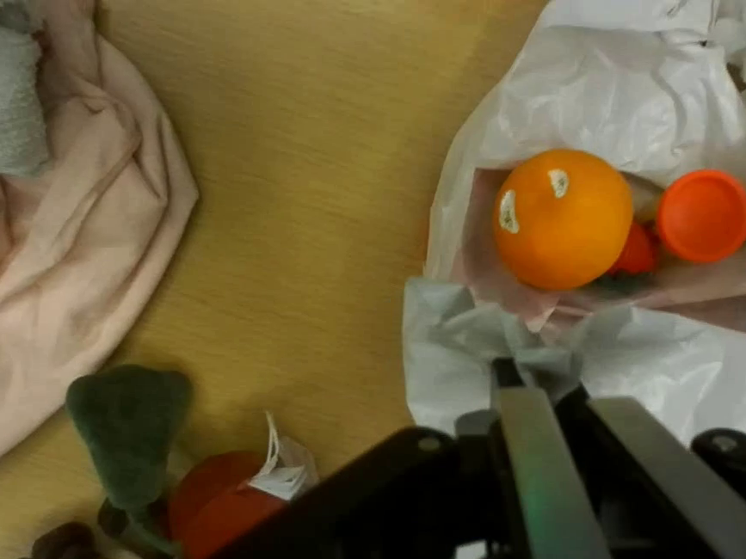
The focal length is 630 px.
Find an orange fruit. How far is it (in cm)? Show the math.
Pixel: (561, 220)
Edge pixels: (549, 289), (575, 150)
Apparent size = sqrt((575 - 549)**2 + (289 - 150)**2) = 141 px
Actual size ~ 7.3 cm
Depth = focal length * actual size / apparent size = 630 * 7.3 / 141 = 32.6 cm
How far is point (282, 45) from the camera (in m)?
0.386
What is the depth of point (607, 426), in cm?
12.8
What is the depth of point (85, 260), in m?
0.363
